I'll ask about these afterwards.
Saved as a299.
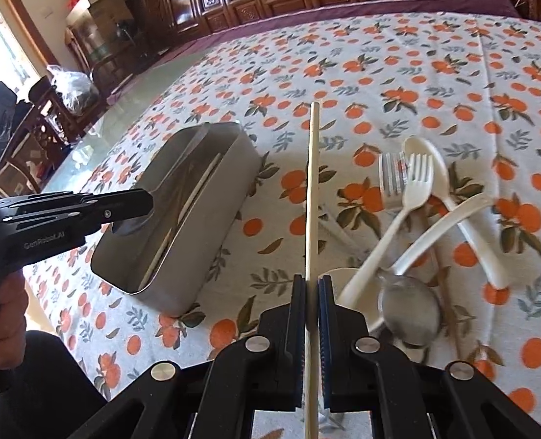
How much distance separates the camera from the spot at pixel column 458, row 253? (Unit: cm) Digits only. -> 19.0
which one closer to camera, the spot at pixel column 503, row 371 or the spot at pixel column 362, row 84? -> spot at pixel column 503, row 371
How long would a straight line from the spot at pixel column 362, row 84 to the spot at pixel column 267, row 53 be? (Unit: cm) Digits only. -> 30.1
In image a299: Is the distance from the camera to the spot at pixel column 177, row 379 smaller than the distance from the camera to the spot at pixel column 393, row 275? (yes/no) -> yes
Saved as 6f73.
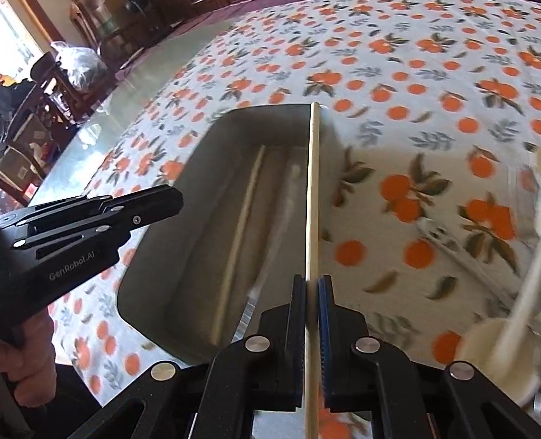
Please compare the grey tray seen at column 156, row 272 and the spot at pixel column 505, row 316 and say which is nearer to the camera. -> spot at pixel column 505, row 316
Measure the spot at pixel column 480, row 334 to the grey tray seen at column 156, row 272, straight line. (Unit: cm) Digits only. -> 24.2
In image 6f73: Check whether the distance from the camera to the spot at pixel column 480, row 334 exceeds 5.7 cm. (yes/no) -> yes
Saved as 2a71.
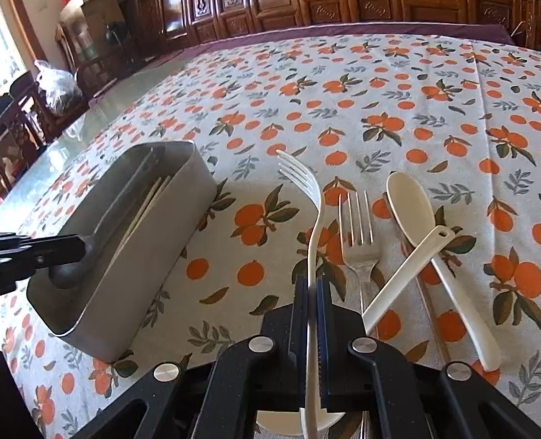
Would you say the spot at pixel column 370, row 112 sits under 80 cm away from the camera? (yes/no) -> yes
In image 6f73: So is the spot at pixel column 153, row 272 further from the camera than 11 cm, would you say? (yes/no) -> yes
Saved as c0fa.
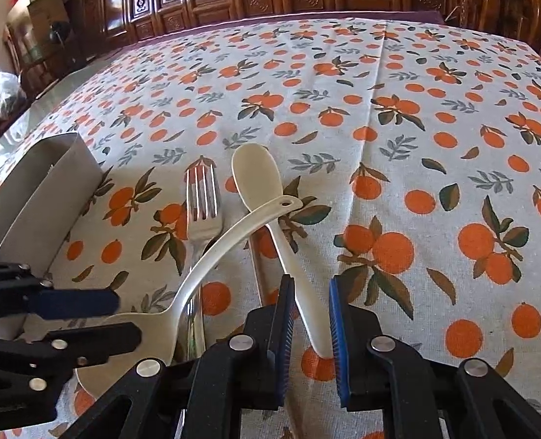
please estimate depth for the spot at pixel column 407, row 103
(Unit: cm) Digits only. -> 25.5
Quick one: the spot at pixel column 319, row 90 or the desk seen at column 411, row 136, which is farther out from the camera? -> spot at pixel column 319, row 90
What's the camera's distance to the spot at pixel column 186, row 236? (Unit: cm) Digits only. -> 20.5
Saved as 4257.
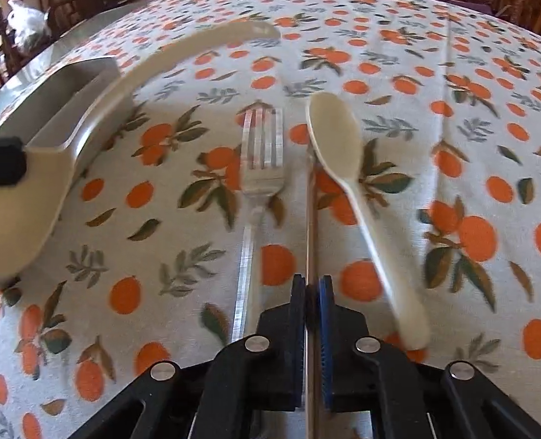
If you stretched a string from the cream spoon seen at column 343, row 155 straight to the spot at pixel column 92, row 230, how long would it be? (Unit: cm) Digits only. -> 16.4
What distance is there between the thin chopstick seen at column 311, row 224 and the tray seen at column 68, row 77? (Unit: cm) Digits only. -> 30.2
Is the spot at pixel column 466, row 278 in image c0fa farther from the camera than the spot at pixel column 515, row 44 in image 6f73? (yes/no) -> no
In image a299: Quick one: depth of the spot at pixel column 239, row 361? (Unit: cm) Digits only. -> 7.2
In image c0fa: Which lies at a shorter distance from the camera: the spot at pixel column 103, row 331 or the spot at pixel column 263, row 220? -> spot at pixel column 103, row 331
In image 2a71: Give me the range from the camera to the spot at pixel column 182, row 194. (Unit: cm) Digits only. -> 24.9
